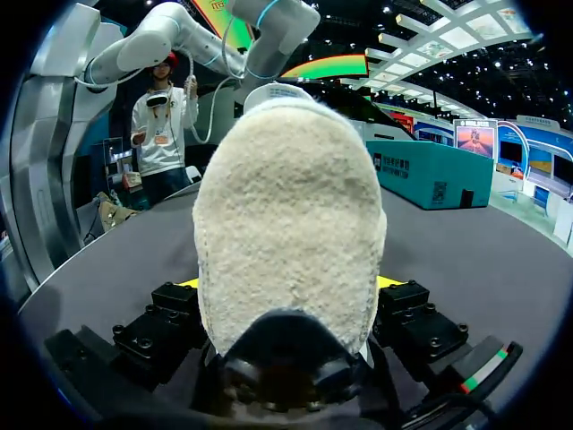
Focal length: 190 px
Input: Say the depth of pixel column 175, row 168.
[1] 861.9cm
[2] 438.5cm
[3] 223.1cm
[4] 113.5cm
Output: [4]
Input: From this vantage point, how far off is pixel column 221, row 134?
[1] 442.7cm
[2] 229.0cm
Output: [2]
Input: Which of these two is further from the camera: pixel column 448, row 154, pixel column 437, row 260?
[1] pixel column 437, row 260
[2] pixel column 448, row 154
Output: [2]
Input: Which one is farther, camera-wise: pixel column 332, row 293 or pixel column 444, row 177?
[1] pixel column 332, row 293
[2] pixel column 444, row 177
Output: [2]
Input: Give me the depth of pixel column 360, row 106.
[1] 330.9cm
[2] 469.6cm
[3] 233.2cm
[4] 164.3cm
Output: [3]
Input: What's the 3D distance pixel column 437, row 260 to pixel column 360, row 106?
[1] 590.9cm
[2] 276.3cm
Output: [2]
